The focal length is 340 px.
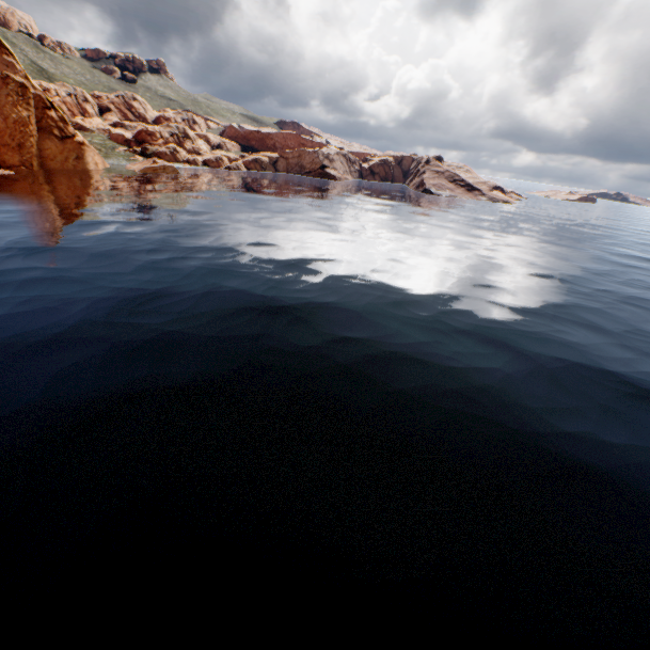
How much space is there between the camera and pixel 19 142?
53800 millimetres

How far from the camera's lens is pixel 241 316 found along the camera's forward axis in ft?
62.4

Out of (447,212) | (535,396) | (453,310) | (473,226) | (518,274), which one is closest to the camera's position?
(535,396)

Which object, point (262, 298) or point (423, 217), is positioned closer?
point (262, 298)

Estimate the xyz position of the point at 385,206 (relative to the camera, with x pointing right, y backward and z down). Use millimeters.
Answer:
(11722, -65747, -22781)

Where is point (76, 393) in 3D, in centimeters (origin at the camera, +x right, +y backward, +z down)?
(-891, -1237, 245)

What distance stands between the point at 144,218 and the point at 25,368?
27497 mm

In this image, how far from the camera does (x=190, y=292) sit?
69.1 feet

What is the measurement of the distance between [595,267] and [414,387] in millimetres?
38339

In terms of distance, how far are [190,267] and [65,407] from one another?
15.0m

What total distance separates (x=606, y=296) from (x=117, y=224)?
4539 cm

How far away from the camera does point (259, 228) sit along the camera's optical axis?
3781cm

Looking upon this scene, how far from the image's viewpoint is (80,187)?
47.8m

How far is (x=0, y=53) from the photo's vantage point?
51.3 m

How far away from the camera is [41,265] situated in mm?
22319

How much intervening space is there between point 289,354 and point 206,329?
4.69 metres

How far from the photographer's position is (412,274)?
96.1 ft

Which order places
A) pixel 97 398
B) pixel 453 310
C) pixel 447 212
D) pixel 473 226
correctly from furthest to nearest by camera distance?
pixel 447 212 → pixel 473 226 → pixel 453 310 → pixel 97 398

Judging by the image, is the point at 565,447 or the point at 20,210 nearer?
the point at 565,447

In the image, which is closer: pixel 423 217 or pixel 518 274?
pixel 518 274

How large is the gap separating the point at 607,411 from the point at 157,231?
3566 cm

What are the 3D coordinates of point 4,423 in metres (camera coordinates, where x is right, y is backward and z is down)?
(-10.07, -10.89, 3.09)

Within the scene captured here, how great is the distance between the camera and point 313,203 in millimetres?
59059
